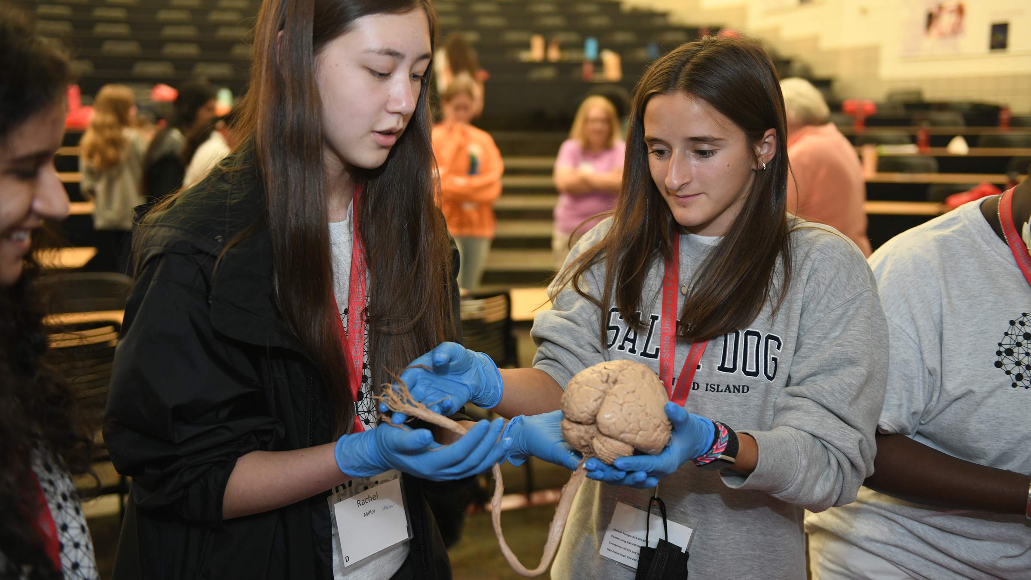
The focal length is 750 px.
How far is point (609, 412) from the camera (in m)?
1.18
